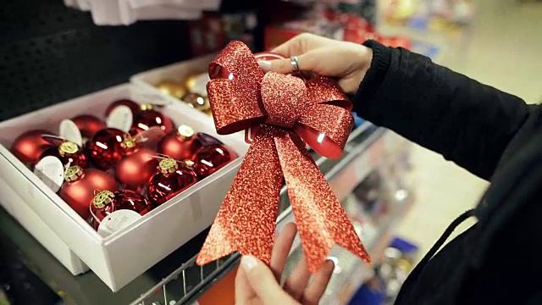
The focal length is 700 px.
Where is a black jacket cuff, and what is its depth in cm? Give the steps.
Position in the image: (373, 73)
Edges: (358, 113), (383, 45)
Size in pixels = √((383 - 358)² + (113 - 45)²) = 72 px
Physical size ≈ 10.1 cm
Depth = focal length · physical size / size in pixels = 700 · 10.1 / 72 = 98.2 cm
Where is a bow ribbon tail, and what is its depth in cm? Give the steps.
Position in the image: (315, 205)
Edges: (284, 132), (366, 261)
Size in pixels = √((366 - 284)² + (261 - 132)²) = 153 px
Physical size ≈ 17.7 cm
Depth = focal length · physical size / size in pixels = 700 · 17.7 / 153 = 81.0 cm
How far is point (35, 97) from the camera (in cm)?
117.7
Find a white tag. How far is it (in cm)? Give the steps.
Position in the image: (117, 221)
Edges: (98, 230), (138, 213)
Size in pixels = √((138 - 98)² + (230 - 213)²) = 43 px
Physical size ≈ 5.4 cm
Depth = focal length · physical size / size in pixels = 700 · 5.4 / 43 = 87.9 cm
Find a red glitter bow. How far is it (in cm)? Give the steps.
Position in the image: (279, 158)
Edges: (243, 43), (312, 272)
Size in pixels = √((312 - 243)² + (272 - 43)²) = 239 px
Physical size ≈ 28.7 cm
Depth = focal length · physical size / size in pixels = 700 · 28.7 / 239 = 84.1 cm
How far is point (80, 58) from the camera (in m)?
1.233
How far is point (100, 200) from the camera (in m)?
0.888
